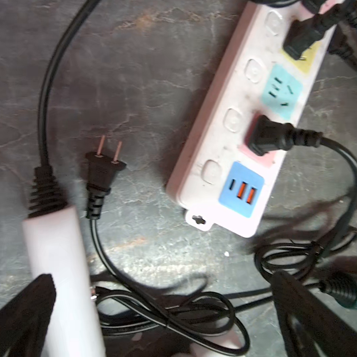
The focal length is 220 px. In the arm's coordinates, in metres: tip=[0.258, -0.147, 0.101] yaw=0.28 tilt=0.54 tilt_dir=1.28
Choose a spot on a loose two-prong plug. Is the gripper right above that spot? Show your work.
Loose two-prong plug: at (103, 169)
Spot straight below the gripper: (128, 221)
Offset right in the picture ≈ -0.020 m
Offset up in the picture ≈ 0.041 m
Picture right, in the arm's axes = (cos(yaw), sin(yaw)) = (cos(0.28), sin(0.28)) = (0.961, 0.276)
Picture up, in the arm's axes = (-sin(yaw), cos(yaw)) = (-0.276, 0.961)
Move = offset right * picture right + offset up * picture up = -0.020 * (0.961, 0.276) + 0.041 * (-0.276, 0.961) = (-0.031, 0.034) m
Goal = tip + move = (0.258, -0.147) + (-0.031, 0.034) = (0.227, -0.113) m
Length of the move = sqrt((-0.031)^2 + 0.034^2) = 0.046 m
Lined up (within 0.02 m)? 0.046 >= 0.02, so no
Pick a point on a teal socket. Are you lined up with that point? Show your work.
Teal socket: at (281, 92)
Spot straight below the gripper: (128, 221)
Offset right in the picture ≈ 0.123 m
Offset up in the picture ≈ 0.099 m
Picture right, in the arm's axes = (cos(yaw), sin(yaw)) = (cos(0.28), sin(0.28)) = (0.961, 0.276)
Picture up, in the arm's axes = (-sin(yaw), cos(yaw)) = (-0.276, 0.961)
Move = offset right * picture right + offset up * picture up = 0.123 * (0.961, 0.276) + 0.099 * (-0.276, 0.961) = (0.091, 0.129) m
Goal = tip + move = (0.258, -0.147) + (0.091, 0.129) = (0.349, -0.018) m
Length of the move = sqrt(0.091^2 + 0.129^2) = 0.158 m
Lined up (within 0.02 m)? 0.158 >= 0.02, so no
